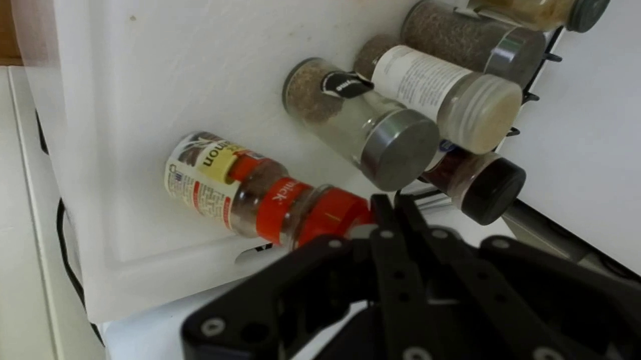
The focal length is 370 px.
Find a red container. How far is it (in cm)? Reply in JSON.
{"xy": [258, 191], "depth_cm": 18.3}
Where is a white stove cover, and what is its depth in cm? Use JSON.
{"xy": [200, 75], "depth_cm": 19.9}
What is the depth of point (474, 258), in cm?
10.6
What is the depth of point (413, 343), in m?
0.07
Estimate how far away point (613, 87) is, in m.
0.51
